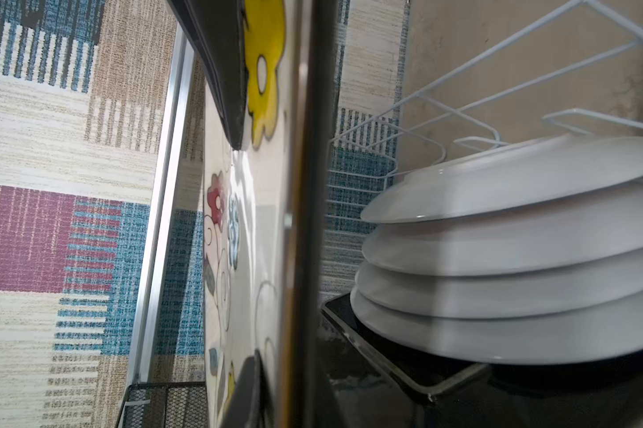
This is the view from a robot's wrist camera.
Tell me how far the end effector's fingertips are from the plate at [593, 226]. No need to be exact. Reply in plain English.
approx 16 centimetres
